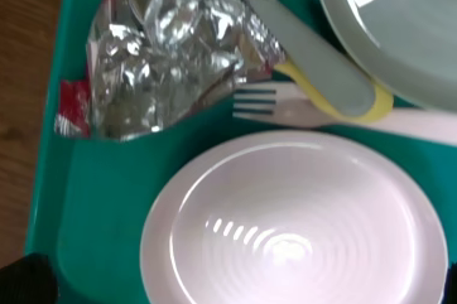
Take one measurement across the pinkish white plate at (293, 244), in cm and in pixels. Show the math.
True size ≈ 18.3 cm
Edge pixels: (142, 244), (445, 244)
Size in the image = 445 - 142 = 303 px
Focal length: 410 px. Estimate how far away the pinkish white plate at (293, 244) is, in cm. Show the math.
Depth = focal length · true size / size in the image = 410 · 18.3 / 303 = 24.8 cm
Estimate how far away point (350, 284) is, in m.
0.268
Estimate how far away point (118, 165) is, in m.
0.261
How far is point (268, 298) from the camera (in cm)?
27.6
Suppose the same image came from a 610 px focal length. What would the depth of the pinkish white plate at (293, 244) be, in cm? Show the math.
Depth = focal length · true size / size in the image = 610 · 18.3 / 303 = 36.8 cm
